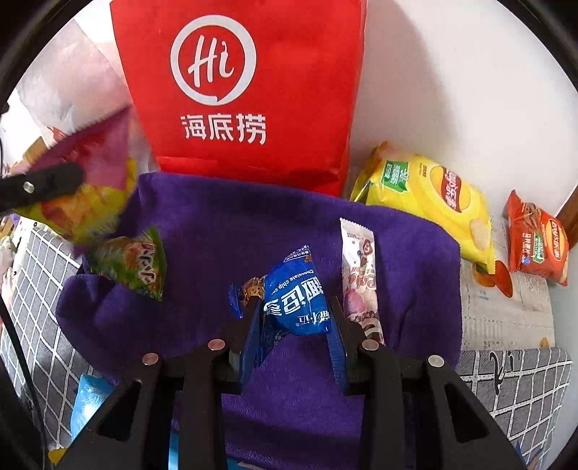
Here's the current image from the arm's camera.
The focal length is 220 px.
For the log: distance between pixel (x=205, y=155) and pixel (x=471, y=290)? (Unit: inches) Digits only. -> 12.2
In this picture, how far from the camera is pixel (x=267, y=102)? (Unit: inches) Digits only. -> 5.6
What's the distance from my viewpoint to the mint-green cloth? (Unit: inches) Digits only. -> Not found
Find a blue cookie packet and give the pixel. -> (x=292, y=296)
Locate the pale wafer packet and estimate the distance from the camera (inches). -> (x=359, y=274), 6.1 inches
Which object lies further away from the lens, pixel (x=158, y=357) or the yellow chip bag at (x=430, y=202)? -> yellow chip bag at (x=430, y=202)
